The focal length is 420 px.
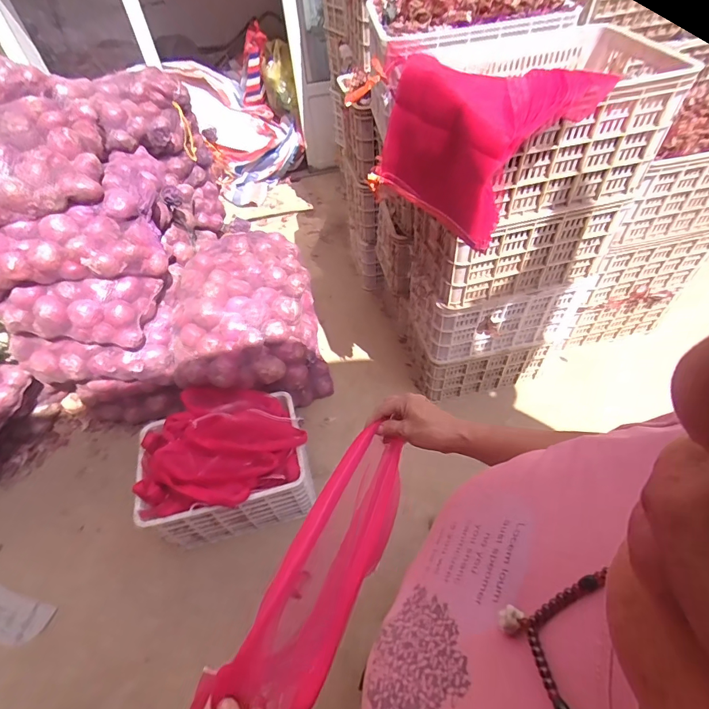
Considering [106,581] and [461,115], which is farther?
[106,581]

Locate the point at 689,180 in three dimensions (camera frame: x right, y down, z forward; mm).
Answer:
(927, -481, 1163)

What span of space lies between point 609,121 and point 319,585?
1391 mm

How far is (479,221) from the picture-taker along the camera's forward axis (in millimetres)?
872

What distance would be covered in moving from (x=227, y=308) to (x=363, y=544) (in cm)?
106.7

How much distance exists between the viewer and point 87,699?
1.162 m

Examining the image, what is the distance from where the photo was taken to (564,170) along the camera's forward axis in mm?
956

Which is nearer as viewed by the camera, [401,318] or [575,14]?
[575,14]

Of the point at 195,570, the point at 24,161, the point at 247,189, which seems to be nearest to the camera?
the point at 24,161

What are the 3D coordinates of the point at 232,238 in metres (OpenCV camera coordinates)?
(-0.440, -0.417, 1.513)

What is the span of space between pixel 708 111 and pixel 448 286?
2.979ft

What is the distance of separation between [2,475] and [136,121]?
55.59 inches

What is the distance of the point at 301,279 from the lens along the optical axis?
149.8 centimetres

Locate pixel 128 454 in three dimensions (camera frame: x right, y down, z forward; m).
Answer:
(-0.885, 0.392, 1.645)

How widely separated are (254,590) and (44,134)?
148.8 centimetres

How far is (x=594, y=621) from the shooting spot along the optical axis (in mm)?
198

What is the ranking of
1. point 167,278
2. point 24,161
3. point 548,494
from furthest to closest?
point 167,278 > point 24,161 > point 548,494

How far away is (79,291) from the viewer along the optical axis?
128.2 cm

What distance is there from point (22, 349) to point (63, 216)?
1.646 feet

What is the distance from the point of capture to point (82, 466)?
1.642m

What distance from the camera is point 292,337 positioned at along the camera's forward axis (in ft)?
4.679

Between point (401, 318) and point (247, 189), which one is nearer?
point (401, 318)

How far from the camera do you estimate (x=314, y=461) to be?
157.9 cm
